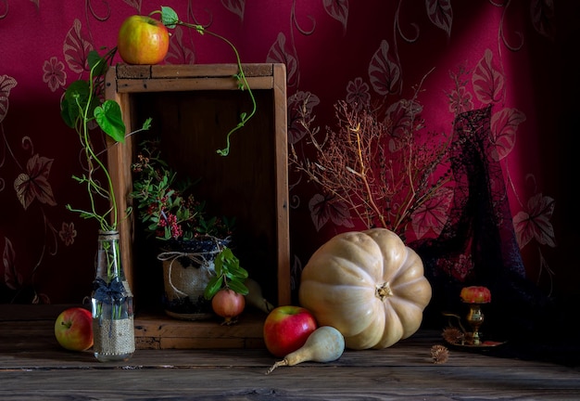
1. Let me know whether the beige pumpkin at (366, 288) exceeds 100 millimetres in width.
yes
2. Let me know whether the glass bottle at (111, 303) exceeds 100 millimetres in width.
no
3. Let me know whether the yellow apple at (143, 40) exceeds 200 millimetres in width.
no
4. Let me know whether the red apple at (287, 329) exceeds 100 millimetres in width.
no
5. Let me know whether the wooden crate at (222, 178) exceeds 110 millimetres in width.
yes
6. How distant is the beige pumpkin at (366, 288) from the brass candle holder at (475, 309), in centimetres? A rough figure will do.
16
